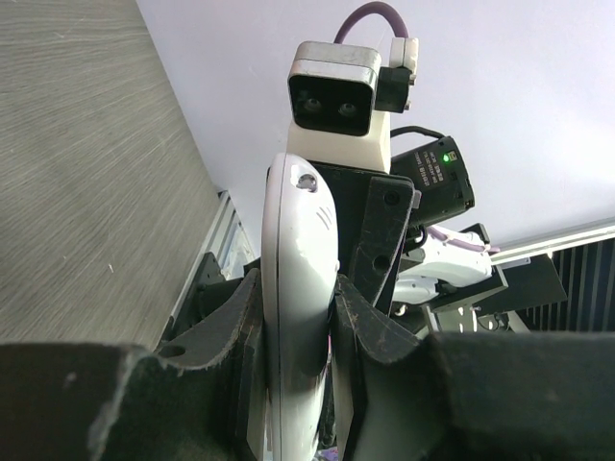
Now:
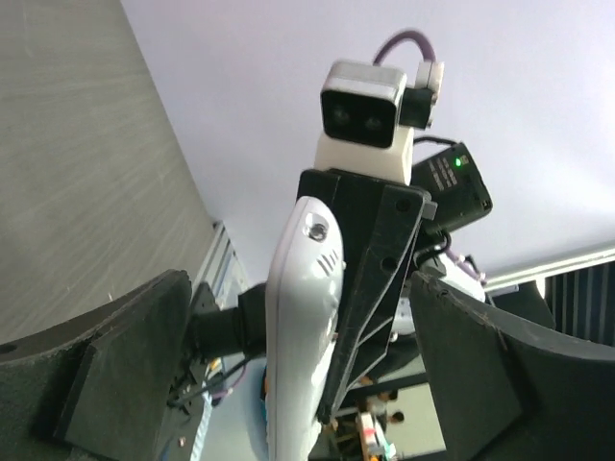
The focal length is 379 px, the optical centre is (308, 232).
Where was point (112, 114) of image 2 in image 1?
[109, 73]
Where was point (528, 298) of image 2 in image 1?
[541, 270]
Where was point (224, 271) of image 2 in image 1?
[229, 241]
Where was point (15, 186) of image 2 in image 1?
[2, 147]
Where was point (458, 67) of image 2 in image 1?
[479, 25]
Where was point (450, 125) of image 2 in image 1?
[467, 89]
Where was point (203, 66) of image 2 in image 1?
[205, 24]
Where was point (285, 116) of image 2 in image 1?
hidden
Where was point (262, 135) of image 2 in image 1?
[268, 100]
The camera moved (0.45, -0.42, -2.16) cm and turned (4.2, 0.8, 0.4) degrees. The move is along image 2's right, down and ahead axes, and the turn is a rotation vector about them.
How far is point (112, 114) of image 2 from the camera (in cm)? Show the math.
Match in image 1: (109, 73)
Lens distortion: small
Without the rotation = (109, 73) rotated by (-4.2, -0.8, -0.4) degrees = (107, 105)
Parallax in y = 105 - 114 = -9 px, too small to triangulate
Depth ~ 44.8 cm
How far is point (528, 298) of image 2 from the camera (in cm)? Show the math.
Match in image 1: (541, 270)
Lens distortion: small
Without the rotation = (541, 270) rotated by (-4.2, -0.8, -0.4) degrees = (536, 296)
Parallax in x = 536 - 528 = 8 px, too small to triangulate
Depth ~ 93.9 cm
